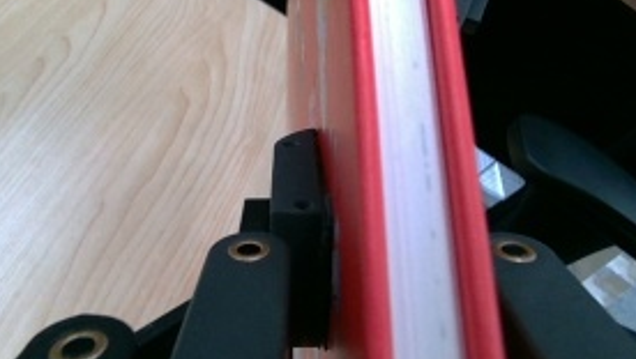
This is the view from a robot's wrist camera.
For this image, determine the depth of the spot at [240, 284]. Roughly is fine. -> The spot at [240, 284] sits about 68 mm away.
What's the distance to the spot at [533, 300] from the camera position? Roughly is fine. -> The depth is 67 mm.
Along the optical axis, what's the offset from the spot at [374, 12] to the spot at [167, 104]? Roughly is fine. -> 324 mm.
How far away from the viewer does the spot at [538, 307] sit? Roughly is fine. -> I'd say 66 mm.
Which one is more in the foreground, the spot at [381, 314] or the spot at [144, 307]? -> The spot at [381, 314] sits closer.
